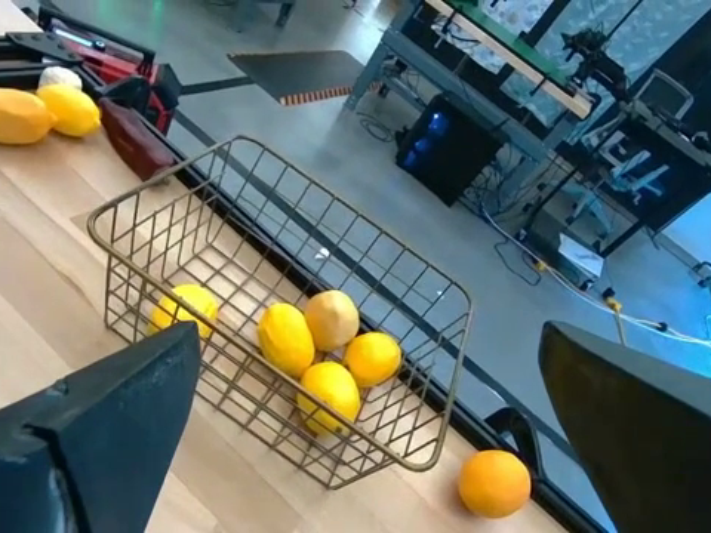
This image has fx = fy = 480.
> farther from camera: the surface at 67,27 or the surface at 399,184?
the surface at 399,184
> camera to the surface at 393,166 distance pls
approx. 2.97 m
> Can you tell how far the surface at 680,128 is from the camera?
approx. 2.78 m
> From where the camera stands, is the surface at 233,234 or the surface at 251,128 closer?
the surface at 233,234
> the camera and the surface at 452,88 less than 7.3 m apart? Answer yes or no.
yes
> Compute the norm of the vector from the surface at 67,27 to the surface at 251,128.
approx. 1.08 m
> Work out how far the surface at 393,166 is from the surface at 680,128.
approx. 1.61 m
